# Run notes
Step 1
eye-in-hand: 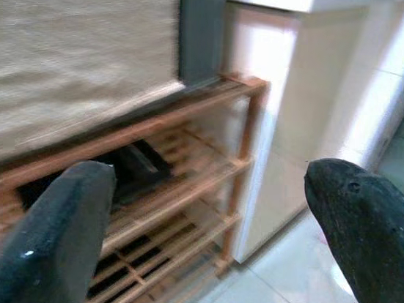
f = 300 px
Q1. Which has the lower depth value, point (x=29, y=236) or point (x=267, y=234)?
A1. Point (x=29, y=236).

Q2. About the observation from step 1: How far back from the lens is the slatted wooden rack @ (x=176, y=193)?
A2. 0.564 m.

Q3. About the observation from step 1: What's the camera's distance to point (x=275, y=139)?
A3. 0.629 m.

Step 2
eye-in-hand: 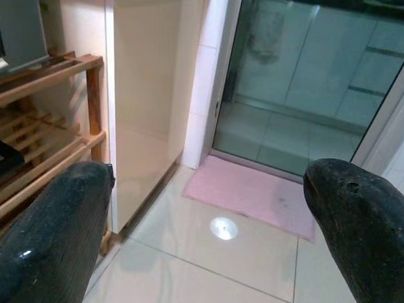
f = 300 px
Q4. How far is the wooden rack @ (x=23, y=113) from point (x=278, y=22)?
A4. 0.913 m.

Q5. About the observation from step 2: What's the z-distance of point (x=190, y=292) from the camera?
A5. 0.840 m.

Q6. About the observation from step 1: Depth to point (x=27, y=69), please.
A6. 0.271 m.

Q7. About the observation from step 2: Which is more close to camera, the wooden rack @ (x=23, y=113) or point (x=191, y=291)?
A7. The wooden rack @ (x=23, y=113).

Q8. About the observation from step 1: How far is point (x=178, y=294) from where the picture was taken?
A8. 0.808 m.

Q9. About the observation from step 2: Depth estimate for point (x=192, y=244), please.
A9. 0.957 m.

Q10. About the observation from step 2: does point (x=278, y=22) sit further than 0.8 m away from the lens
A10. Yes.

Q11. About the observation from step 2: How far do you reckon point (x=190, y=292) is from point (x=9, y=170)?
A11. 0.577 m.

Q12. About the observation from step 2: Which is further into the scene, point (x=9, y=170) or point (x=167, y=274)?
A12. Point (x=167, y=274).

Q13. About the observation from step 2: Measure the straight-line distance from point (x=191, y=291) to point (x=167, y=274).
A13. 0.084 m.

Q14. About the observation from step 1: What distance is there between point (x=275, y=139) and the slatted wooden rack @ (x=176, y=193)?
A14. 0.238 m.

